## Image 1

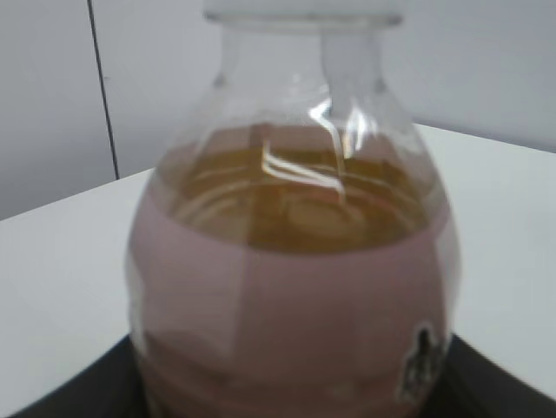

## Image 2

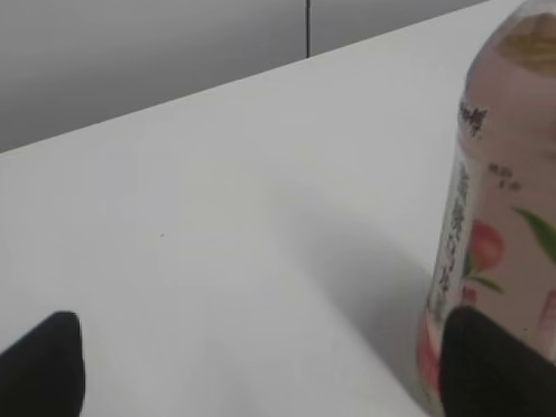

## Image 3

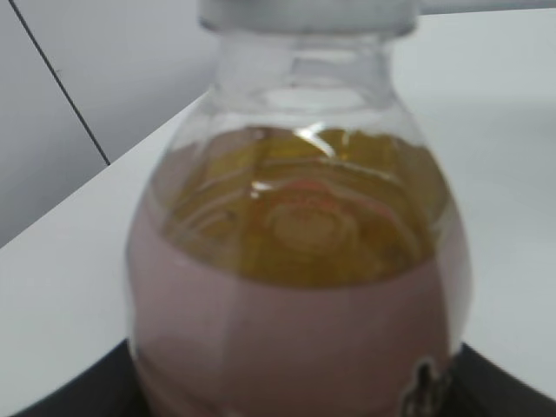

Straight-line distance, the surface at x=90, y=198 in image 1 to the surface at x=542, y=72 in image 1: five hundred eighty-three millimetres.
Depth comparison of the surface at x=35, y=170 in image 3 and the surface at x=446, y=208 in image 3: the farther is the surface at x=35, y=170 in image 3.
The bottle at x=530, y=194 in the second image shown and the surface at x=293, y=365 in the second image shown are one hundred fifty-five millimetres apart.
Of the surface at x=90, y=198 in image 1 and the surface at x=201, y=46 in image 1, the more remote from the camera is the surface at x=201, y=46 in image 1.
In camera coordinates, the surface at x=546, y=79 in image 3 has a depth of four hundred four millimetres.
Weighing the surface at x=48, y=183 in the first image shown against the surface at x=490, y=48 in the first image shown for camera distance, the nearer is the surface at x=48, y=183 in the first image shown.
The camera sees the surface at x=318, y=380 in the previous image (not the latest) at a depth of two hundred eighty-three millimetres.
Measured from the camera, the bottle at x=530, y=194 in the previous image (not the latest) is one hundred eighty-five millimetres away.
